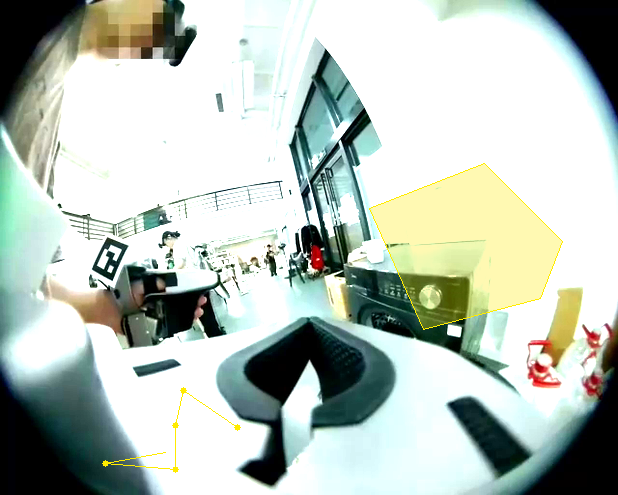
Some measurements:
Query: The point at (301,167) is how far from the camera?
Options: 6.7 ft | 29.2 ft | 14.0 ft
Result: 14.0 ft
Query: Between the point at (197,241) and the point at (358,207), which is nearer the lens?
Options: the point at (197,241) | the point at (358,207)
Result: the point at (358,207)
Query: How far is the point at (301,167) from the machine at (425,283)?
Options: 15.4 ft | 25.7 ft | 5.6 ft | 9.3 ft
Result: 15.4 ft
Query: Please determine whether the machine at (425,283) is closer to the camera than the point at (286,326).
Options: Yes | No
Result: No
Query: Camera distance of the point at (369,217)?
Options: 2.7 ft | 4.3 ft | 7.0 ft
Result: 7.0 ft
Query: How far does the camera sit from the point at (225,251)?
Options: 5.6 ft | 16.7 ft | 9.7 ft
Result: 16.7 ft
